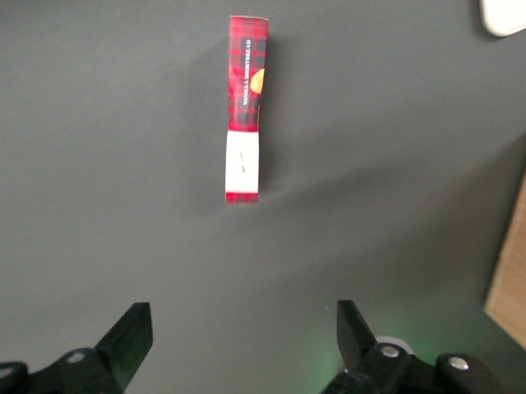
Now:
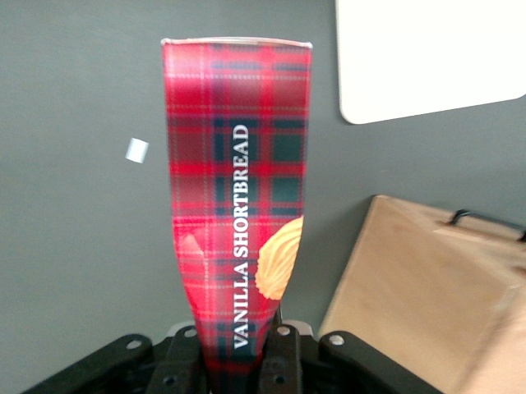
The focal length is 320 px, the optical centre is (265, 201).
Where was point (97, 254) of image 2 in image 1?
[219, 250]
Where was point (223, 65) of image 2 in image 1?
moved
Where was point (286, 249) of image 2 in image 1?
moved
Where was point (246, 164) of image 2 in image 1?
moved
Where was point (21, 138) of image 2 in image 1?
[131, 137]
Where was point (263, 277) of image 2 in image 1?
moved
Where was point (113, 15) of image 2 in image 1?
out of view
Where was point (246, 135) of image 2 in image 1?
moved
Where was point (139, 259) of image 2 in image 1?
[263, 250]
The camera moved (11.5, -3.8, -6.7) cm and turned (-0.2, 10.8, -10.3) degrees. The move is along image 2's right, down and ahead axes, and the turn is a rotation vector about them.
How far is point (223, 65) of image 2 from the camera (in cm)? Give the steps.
In image 1: it moved, so can't triangulate
Estimated depth ≈ 8.6 cm
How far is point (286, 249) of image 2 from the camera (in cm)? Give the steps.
In image 1: it moved, so can't triangulate
Estimated depth ≈ 10.3 cm
